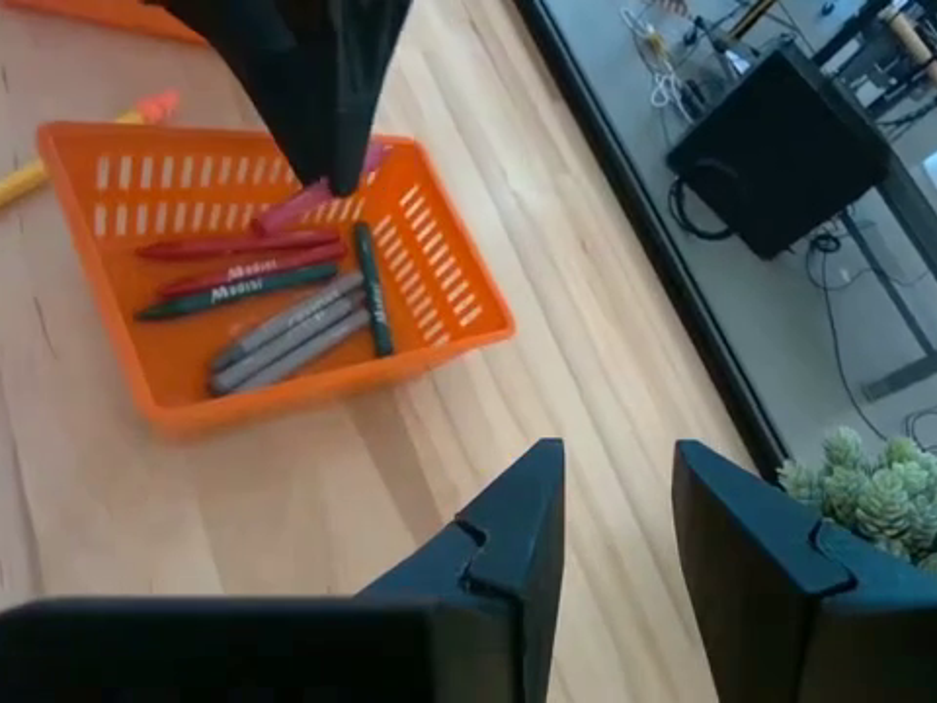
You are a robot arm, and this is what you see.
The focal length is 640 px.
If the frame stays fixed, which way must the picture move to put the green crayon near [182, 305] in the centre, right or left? right
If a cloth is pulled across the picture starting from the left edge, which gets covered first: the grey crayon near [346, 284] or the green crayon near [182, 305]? the green crayon
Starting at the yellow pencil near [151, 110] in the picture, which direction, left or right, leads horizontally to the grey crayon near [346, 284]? right
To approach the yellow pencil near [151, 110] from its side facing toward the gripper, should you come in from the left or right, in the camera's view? right
